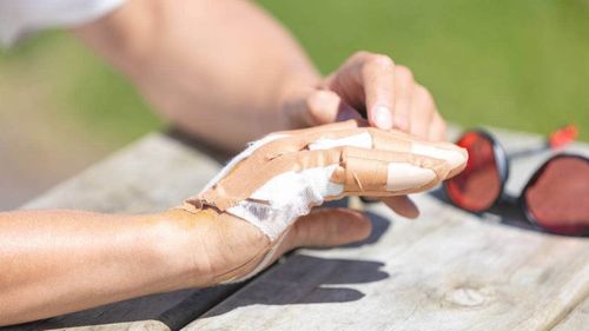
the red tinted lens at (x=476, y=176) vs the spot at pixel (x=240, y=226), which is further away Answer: The red tinted lens at (x=476, y=176).
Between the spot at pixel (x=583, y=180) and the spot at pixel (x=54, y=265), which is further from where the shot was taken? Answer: The spot at pixel (x=583, y=180).
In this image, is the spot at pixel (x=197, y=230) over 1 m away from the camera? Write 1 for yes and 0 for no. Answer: 0
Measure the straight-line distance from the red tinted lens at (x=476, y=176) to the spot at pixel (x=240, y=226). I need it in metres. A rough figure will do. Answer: Roughly 0.23 m.
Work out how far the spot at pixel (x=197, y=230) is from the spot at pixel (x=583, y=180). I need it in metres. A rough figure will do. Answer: Roughly 0.27 m.
